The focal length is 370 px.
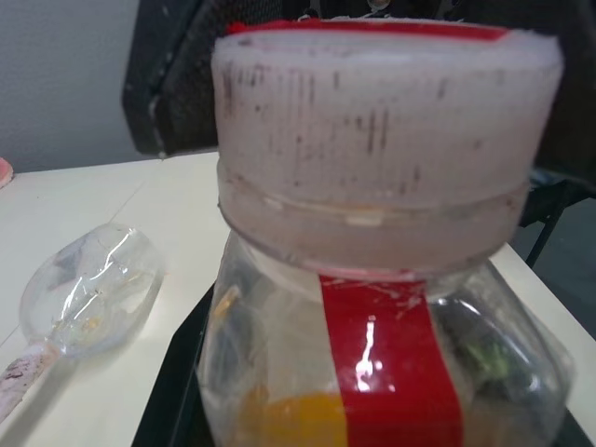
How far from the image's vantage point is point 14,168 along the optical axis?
2.583ft

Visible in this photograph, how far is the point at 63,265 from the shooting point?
0.26 metres

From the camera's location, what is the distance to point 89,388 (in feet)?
0.77

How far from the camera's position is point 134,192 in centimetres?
52.6

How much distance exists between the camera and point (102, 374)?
244mm

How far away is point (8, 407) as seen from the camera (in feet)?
0.63

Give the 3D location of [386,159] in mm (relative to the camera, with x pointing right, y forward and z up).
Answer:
(14, 61, 10)

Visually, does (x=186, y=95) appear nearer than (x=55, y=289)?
Yes

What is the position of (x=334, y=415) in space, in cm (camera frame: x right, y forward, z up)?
(0.5, 5.9, -3.1)

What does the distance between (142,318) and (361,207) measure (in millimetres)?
273

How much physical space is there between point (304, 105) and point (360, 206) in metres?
0.02

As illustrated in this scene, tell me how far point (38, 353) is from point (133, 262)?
0.09 m

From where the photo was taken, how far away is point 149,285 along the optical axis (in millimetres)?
305

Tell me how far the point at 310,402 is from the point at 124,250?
26.1 centimetres

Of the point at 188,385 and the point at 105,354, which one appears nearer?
the point at 188,385

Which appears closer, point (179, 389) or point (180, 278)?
point (179, 389)

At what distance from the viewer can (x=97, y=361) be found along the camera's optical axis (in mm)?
256
